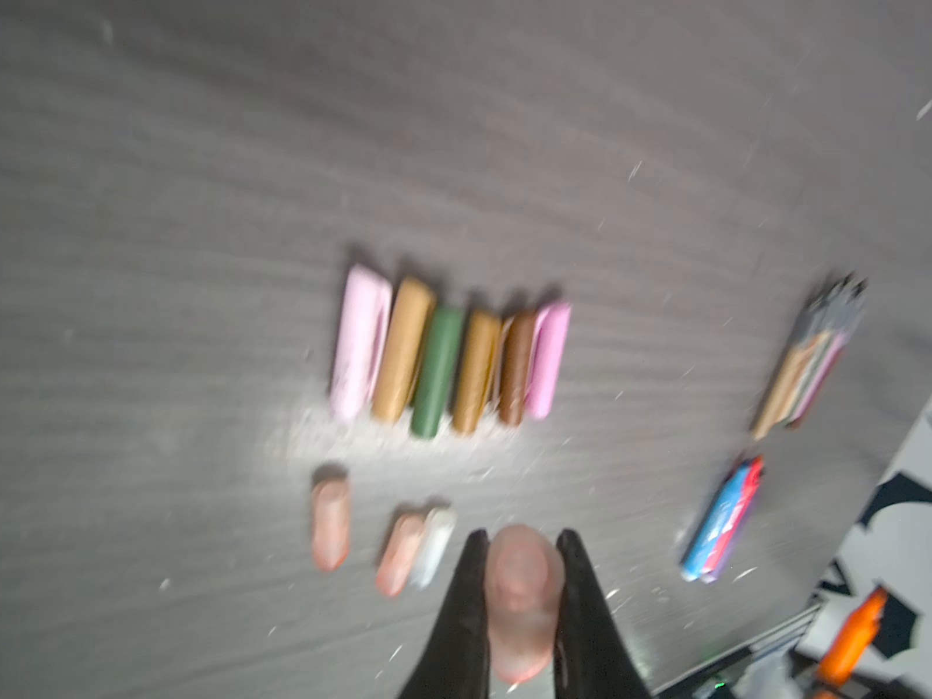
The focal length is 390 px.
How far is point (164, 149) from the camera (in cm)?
11.7
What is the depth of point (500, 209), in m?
0.169
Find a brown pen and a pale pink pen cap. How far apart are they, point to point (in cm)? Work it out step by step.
Brown pen: pixel (518, 331), depth ≈ 18.4 cm
Pale pink pen cap: pixel (363, 328), depth ≈ 15.0 cm
Gap in the image plane ≈ 6.0 cm
Depth gap = 18.4 − 15.0 = 3.4 cm
Distance = √(gap in the image plane² + depth gap²) = √(6.0² + 3.4²) = 6.9 cm
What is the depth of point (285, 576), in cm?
19.0
